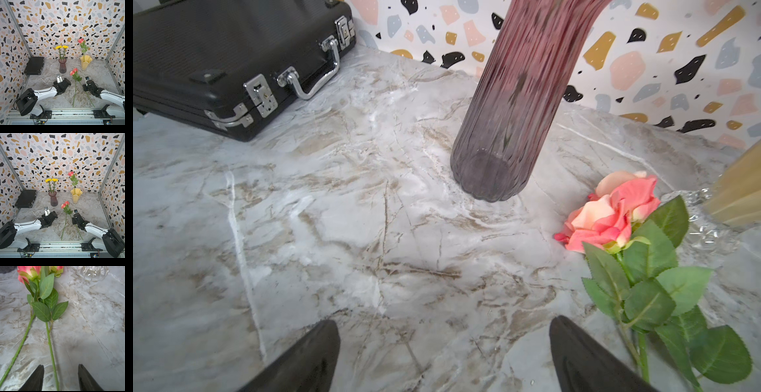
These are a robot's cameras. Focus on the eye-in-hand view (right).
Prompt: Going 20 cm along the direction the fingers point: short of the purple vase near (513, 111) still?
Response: Nope.

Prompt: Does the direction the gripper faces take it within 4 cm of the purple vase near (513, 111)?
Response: Nope.

